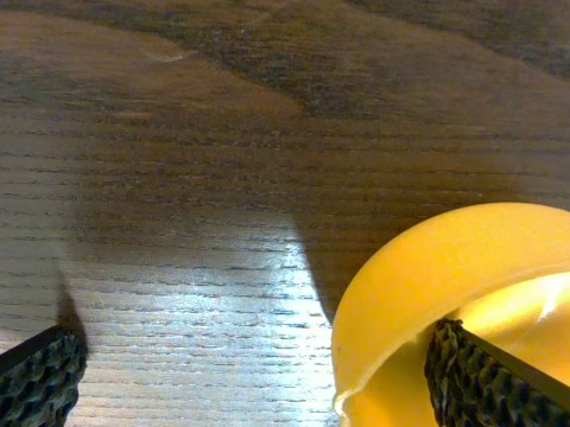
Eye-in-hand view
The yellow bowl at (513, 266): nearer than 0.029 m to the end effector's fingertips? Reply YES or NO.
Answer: NO
